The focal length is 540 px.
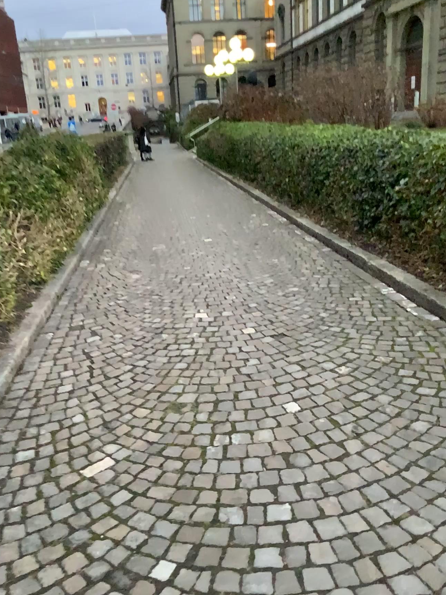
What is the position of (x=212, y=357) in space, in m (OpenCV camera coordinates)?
(-0.07, 0.40, 3.62)

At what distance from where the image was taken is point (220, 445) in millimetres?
2607

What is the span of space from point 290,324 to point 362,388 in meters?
1.12

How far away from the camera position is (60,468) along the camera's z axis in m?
2.53

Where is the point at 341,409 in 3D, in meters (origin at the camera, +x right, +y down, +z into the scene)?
(0.61, 0.58, 2.83)

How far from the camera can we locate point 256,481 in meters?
2.32

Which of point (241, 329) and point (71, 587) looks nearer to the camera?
point (71, 587)

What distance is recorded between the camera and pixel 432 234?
4.82 m

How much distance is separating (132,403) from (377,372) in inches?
56.3

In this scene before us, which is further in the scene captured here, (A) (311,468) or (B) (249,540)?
(A) (311,468)

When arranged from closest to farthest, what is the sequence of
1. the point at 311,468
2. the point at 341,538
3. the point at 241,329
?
the point at 341,538 → the point at 311,468 → the point at 241,329

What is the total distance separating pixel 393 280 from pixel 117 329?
2.54 metres

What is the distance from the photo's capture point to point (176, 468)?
2450 mm

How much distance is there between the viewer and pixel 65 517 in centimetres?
219

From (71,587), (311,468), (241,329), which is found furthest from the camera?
(241,329)

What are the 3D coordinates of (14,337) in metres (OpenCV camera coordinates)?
(-1.58, 0.30, 4.11)

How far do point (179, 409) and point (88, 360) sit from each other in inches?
40.6

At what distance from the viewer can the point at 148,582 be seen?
1.84 metres

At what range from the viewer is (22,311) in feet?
15.2

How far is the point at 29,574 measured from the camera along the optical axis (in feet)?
6.28

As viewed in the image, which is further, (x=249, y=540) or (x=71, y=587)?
(x=249, y=540)

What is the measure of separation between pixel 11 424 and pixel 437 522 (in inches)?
84.9

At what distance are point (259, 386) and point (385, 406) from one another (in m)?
0.71
